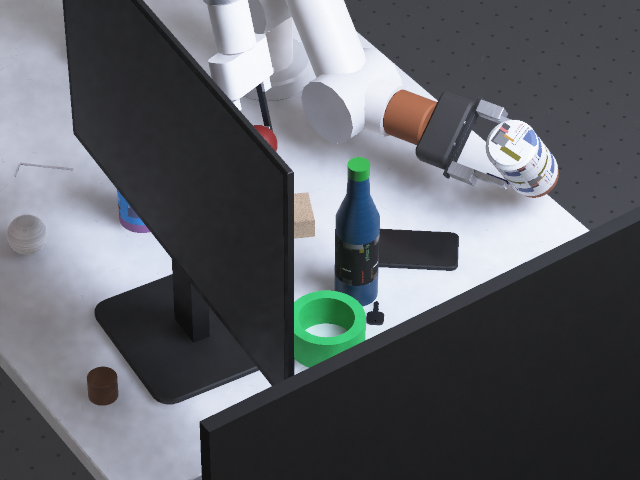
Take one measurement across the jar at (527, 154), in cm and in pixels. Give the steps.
True span ≈ 7.0 cm
Edges: (503, 175), (542, 142)
Span in pixels = √((542 − 503)² + (175 − 142)²) = 51 px
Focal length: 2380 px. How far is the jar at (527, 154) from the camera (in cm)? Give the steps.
Depth = focal length × true span / span in pixels = 2380 × 7.0 / 51 = 326.7 cm
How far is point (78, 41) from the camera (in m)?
3.165
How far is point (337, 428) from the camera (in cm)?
278.0
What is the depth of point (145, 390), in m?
3.145
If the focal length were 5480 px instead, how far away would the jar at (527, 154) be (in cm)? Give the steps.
Depth = focal length × true span / span in pixels = 5480 × 7.0 / 51 = 752.2 cm
